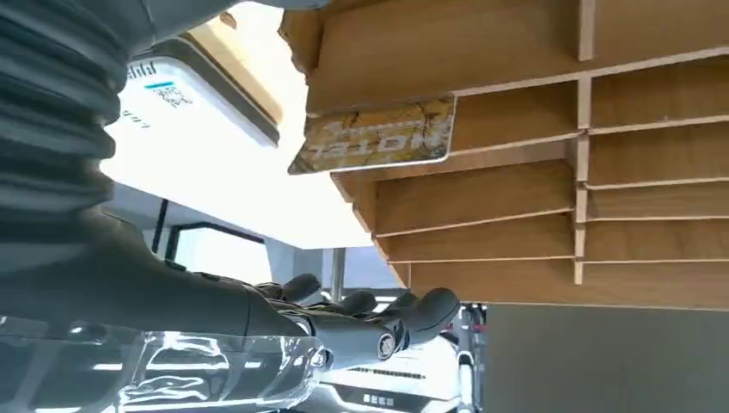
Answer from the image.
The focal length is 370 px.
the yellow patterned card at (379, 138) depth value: 0.124 meters.
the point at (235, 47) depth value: 0.236 meters.
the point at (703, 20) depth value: 0.102 meters.
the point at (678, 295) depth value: 0.184 meters.
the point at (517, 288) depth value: 0.216 meters.
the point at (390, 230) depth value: 0.205 meters.
